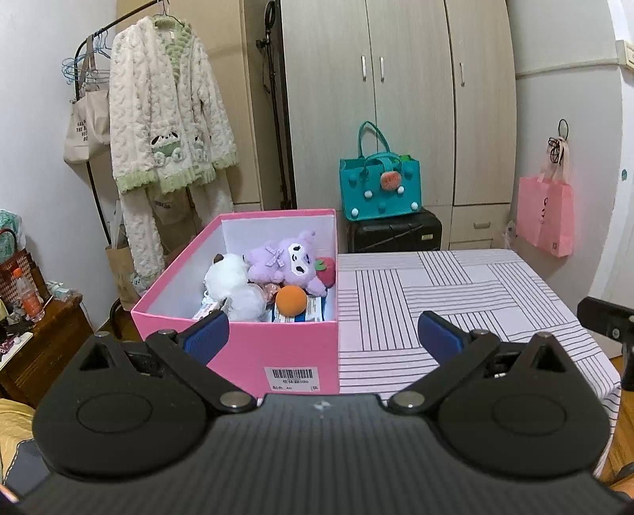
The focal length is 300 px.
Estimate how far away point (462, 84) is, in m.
1.022
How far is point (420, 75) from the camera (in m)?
1.016
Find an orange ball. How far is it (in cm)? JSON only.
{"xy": [291, 299], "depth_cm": 37.1}
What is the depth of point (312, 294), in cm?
41.6
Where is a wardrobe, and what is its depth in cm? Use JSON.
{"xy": [428, 70], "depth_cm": 100.5}
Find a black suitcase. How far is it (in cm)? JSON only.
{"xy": [417, 231], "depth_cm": 105.3}
